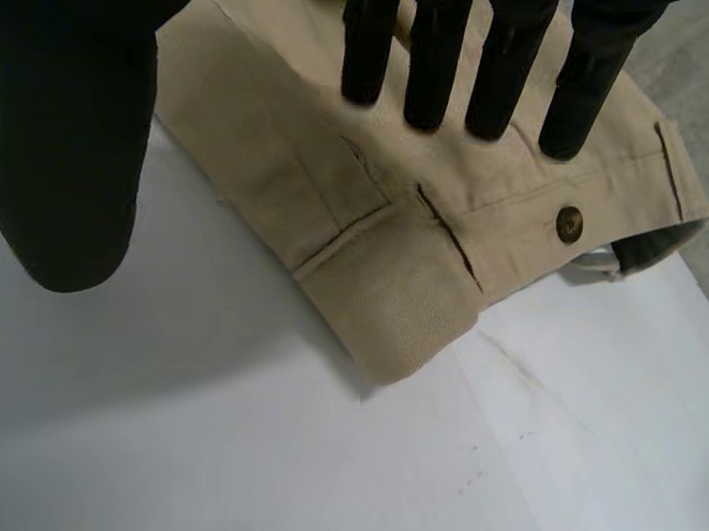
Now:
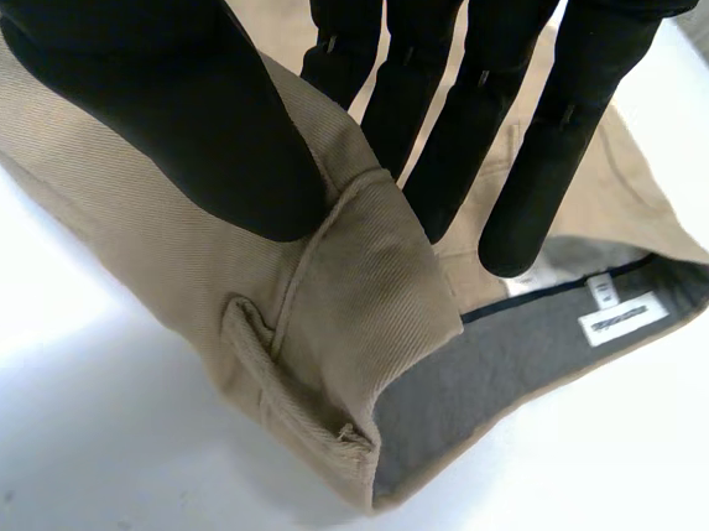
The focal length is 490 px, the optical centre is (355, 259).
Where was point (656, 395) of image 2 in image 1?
[620, 515]
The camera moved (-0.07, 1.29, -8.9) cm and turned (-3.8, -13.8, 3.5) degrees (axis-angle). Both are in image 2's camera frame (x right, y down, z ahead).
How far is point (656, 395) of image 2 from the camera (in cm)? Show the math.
In image 1: (620, 515)
Lens distortion: small
Corrected for the turn = (620, 515) rotated by (3.8, 13.8, -3.5) degrees = (804, 495)
Parallax in x = 804 - 656 = 148 px
Pixels from centre = 804 - 355 = 449 px
Depth = (focal length · move right - pixels from centre · move ahead) / parallax = (490 · (-0.07) - 449 · (-8.9)) / 148 = (-34.3 - (-3996.1)) / 148 = 3961.8 / 148 = 26.8 cm
